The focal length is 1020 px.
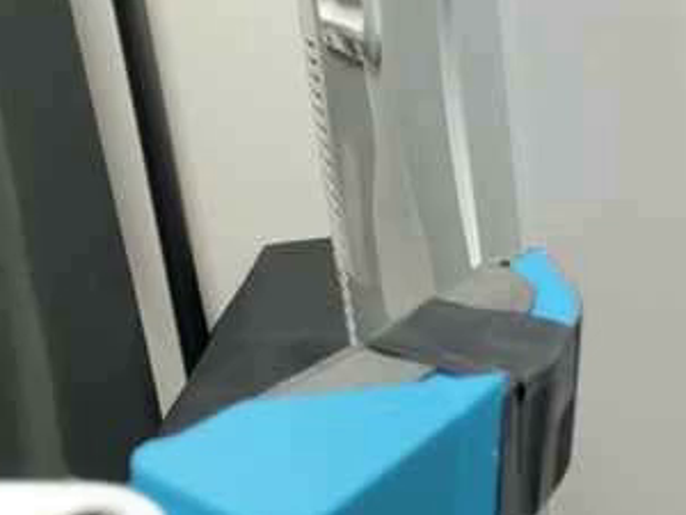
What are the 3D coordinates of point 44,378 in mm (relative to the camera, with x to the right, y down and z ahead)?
(-235, 94, 840)

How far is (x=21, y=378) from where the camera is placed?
2.771 ft

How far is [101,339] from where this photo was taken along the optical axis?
84.6 centimetres

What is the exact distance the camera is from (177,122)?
0.833 metres

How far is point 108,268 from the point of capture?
0.833 meters

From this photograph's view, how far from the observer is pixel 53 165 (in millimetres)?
803

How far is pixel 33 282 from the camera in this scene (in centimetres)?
81.8

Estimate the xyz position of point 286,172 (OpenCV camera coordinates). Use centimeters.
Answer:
(-4.6, -6.9, 83.5)

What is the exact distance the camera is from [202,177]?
2.775 ft

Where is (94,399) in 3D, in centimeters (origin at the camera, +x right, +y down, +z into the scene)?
(-19.9, 11.3, 85.5)

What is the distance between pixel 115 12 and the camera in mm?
795

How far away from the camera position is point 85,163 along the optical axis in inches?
31.82
